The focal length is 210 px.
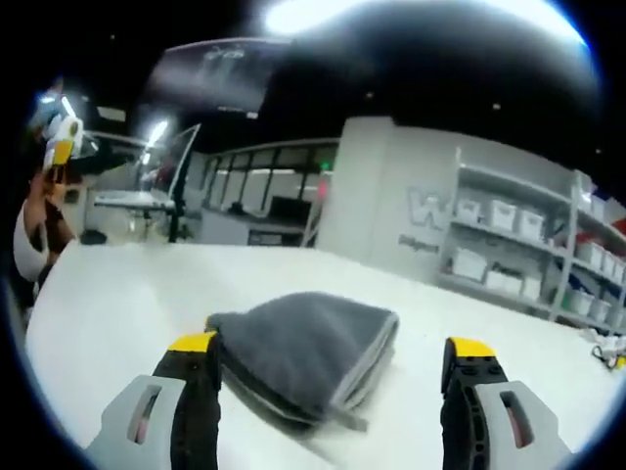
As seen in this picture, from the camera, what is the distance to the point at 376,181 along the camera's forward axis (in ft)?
8.328

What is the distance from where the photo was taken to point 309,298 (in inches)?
10.78

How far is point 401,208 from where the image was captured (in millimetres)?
2547

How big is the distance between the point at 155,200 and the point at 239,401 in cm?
57.4

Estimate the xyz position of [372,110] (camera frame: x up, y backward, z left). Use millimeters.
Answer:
(1967, -2556, -665)

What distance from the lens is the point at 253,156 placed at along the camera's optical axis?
15.227 ft

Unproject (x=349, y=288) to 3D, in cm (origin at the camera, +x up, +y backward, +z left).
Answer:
(-12.9, -59.0, -6.6)

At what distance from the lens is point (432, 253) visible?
7.666ft

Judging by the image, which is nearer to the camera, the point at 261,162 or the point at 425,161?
the point at 425,161

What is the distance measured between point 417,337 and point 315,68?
9.995 ft

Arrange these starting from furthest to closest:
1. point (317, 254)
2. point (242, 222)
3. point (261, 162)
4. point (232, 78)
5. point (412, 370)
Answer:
1. point (261, 162)
2. point (242, 222)
3. point (317, 254)
4. point (232, 78)
5. point (412, 370)

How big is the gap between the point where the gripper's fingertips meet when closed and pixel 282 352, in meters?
0.077

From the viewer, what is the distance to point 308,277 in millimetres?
607

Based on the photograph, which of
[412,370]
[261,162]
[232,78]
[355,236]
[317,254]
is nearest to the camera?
[412,370]

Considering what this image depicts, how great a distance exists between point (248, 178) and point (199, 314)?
5.066m

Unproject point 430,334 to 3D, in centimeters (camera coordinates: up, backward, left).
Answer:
(-18.8, -36.3, -21.5)

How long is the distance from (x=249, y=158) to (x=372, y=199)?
368.7 cm

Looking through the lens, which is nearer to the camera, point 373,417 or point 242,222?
point 373,417

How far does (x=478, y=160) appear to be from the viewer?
6.536 feet

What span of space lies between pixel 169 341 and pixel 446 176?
2.854 meters

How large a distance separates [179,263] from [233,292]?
0.188 metres

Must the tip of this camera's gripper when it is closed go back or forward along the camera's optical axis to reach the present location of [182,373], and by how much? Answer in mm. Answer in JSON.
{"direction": "back", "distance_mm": 73}

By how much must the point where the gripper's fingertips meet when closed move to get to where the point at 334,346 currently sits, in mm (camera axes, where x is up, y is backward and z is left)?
(-44, -57, 4)

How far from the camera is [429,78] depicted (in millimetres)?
1574

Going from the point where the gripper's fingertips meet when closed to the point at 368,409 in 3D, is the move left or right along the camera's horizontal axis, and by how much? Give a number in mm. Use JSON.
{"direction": "right", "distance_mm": 30}

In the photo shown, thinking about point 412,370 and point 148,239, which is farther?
point 148,239

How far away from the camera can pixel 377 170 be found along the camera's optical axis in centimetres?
253.5
